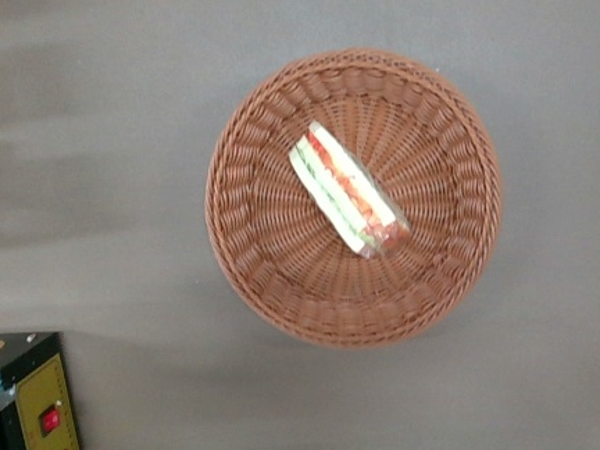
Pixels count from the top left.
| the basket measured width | 29.0 cm |
